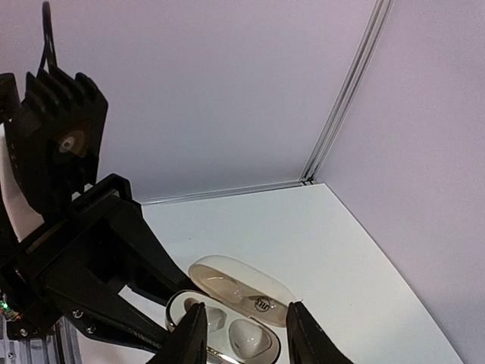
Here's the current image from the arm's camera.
How much space is there between your fingertips and the white charging case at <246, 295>? Report lengths in metres. Roughly is fine. Reply in plain English.
Right now, the white charging case is 0.01m from the gripper tips.
Tell me the horizontal and vertical moves to align the end effector with the seated white earbud at <250, 341>. Report lengths in metres. Roughly is fine. Reply in plain English.
Lining up the fingers on the seated white earbud at <250, 341> means moving them 0.00m right and 0.01m down.
